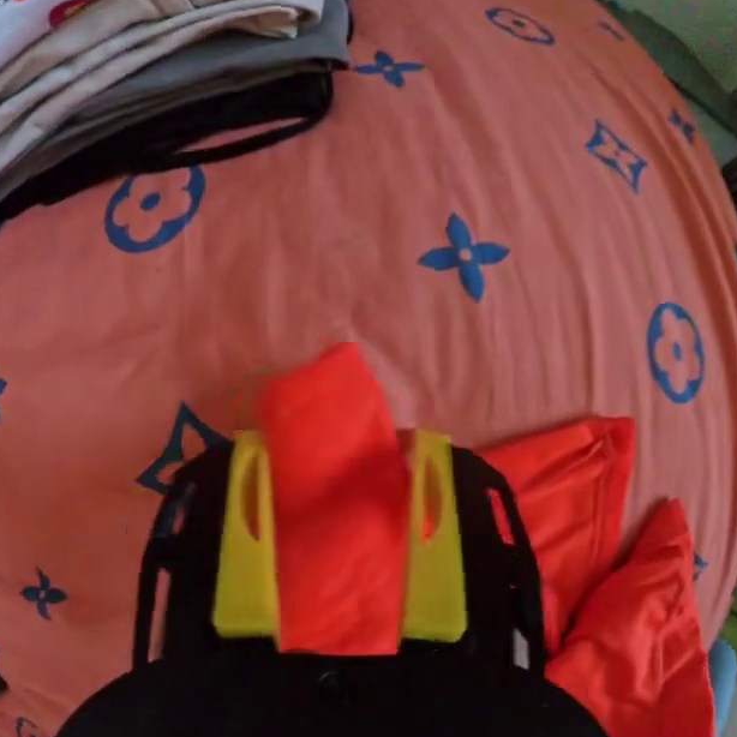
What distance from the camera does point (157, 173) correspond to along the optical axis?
0.516 feet

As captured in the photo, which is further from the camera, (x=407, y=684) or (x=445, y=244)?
(x=445, y=244)

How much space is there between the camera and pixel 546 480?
15.0cm

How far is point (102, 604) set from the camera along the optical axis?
122mm

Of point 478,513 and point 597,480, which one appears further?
point 597,480

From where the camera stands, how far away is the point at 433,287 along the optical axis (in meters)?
0.16

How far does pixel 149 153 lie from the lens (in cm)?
15.1

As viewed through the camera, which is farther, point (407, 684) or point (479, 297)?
point (479, 297)

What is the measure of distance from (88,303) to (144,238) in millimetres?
47

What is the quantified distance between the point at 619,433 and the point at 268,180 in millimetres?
227

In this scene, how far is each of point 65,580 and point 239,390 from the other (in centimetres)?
16.8

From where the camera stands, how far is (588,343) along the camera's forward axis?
161 mm

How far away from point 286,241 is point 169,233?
6.5 centimetres

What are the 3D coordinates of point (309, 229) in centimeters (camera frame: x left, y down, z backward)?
(2.7, -6.8, -15.9)

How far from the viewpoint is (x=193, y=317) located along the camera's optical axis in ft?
0.49

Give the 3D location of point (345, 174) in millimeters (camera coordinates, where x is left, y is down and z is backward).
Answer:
(10, -101, -164)

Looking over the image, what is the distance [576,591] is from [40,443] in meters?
0.32

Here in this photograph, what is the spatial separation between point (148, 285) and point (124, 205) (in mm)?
59

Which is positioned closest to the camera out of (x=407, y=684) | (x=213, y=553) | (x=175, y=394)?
(x=407, y=684)

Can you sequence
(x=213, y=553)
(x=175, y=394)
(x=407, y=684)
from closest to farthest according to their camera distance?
(x=407, y=684) → (x=213, y=553) → (x=175, y=394)

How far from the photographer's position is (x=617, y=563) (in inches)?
5.91

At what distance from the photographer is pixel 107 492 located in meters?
0.13

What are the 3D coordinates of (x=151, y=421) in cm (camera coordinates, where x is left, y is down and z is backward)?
(10.5, 2.3, -14.1)
